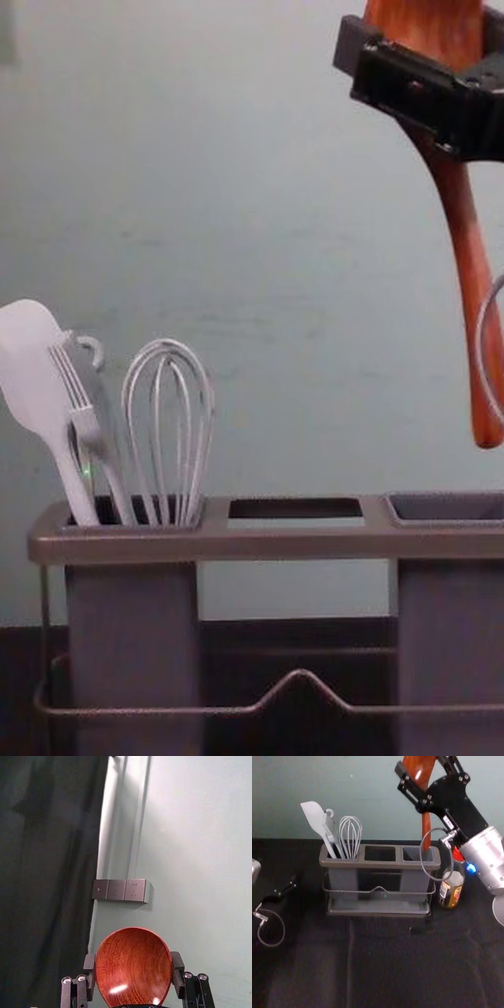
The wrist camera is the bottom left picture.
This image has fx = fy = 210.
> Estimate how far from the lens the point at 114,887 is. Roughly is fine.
Approximately 34 in.
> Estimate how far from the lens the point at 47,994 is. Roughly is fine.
Approximately 32 in.
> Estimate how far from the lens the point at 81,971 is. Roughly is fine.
Approximately 34 in.
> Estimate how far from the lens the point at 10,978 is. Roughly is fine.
Approximately 29 in.
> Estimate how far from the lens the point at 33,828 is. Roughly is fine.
Approximately 31 in.
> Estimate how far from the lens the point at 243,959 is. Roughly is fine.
Approximately 24 in.
